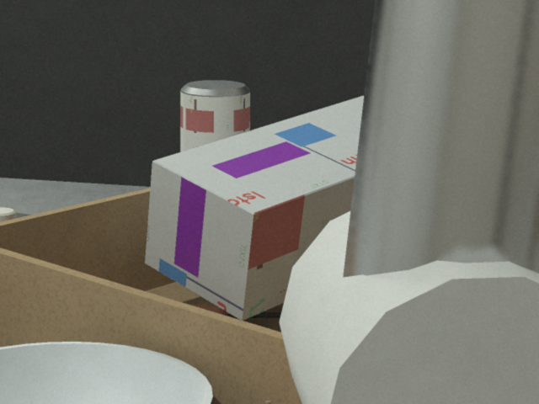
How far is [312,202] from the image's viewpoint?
90.7 centimetres

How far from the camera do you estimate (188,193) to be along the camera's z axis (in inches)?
35.63

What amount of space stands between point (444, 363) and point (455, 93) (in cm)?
8.8

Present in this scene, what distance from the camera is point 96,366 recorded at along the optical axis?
763mm

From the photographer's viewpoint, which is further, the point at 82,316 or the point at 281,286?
the point at 281,286

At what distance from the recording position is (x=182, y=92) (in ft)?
3.534

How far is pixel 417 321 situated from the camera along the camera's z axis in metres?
0.459

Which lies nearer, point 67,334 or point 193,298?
point 67,334

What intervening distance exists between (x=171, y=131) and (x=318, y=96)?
16.0 cm

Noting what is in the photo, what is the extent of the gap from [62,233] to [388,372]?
20.20 inches

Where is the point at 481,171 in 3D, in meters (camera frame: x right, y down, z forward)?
(0.070, -0.010, 0.467)

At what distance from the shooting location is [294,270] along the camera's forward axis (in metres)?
0.565

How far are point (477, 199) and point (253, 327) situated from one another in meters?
0.266

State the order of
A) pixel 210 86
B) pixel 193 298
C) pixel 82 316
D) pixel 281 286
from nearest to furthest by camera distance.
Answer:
pixel 82 316, pixel 281 286, pixel 193 298, pixel 210 86

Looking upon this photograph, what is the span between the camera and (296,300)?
0.549 m

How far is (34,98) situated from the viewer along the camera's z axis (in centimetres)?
149.6

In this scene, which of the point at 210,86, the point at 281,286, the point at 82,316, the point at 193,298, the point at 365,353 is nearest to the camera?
the point at 365,353

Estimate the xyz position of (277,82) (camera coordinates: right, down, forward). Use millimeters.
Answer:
(8, -121, 1439)

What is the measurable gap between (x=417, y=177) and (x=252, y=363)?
264mm

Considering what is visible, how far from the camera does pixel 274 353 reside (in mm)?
705

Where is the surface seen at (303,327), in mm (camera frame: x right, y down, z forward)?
(13, 47, 527)

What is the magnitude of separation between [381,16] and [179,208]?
44.6 centimetres
